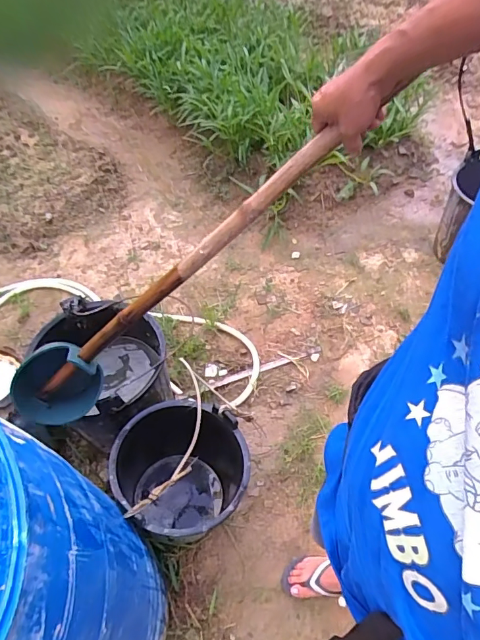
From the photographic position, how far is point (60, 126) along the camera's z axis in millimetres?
2445

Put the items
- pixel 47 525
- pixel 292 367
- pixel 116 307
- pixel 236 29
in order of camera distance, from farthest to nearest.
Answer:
pixel 236 29 > pixel 292 367 > pixel 116 307 > pixel 47 525

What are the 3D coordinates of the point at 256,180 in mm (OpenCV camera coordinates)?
(72, -621, 2038)

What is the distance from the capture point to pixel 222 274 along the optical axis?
72.22 inches

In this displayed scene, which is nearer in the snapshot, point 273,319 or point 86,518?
point 86,518

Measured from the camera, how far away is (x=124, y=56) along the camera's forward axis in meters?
2.363

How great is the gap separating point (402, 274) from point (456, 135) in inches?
42.90

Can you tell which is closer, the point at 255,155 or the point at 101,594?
the point at 101,594

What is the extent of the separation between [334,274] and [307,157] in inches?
48.26

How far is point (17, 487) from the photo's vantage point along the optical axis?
18.26 inches

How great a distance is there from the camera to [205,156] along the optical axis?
2.233 m

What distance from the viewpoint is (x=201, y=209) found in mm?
2119

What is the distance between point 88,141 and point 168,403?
5.861 ft

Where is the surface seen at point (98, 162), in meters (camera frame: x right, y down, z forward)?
(-0.708, -0.774, 2.238)

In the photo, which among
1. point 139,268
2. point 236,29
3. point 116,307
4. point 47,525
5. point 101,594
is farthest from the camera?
point 236,29

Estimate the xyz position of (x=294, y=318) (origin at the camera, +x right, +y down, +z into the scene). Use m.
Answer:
(0.210, -0.001, 1.704)

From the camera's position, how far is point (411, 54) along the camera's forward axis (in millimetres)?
504

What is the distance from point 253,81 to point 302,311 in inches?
45.46

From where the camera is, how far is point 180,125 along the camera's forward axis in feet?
6.721

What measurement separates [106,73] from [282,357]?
1.906 m

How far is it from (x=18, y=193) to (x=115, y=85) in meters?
0.914

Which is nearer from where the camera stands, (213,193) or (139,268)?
(139,268)

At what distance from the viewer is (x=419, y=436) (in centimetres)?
27.7
